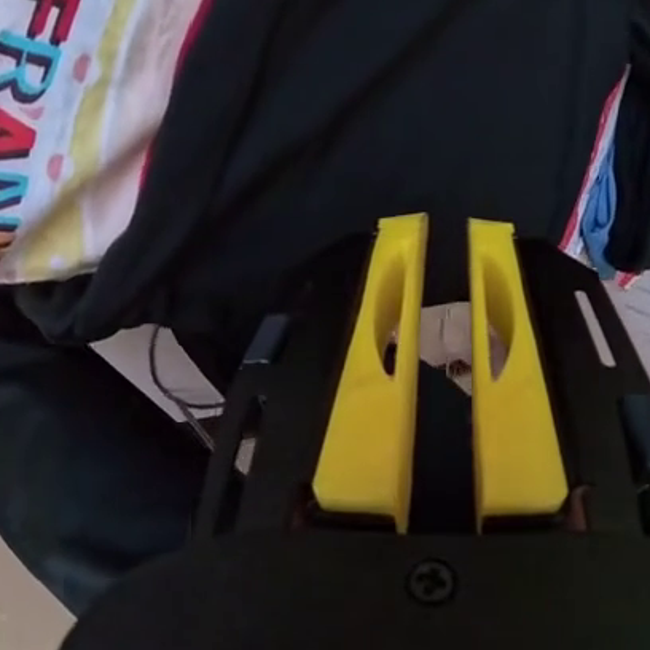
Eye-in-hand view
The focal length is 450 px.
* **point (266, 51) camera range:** 17.9cm.
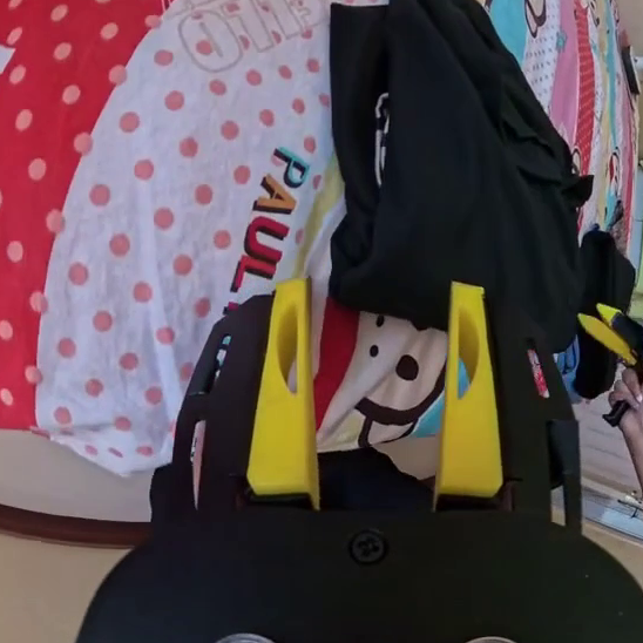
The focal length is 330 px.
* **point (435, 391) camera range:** 29.9cm.
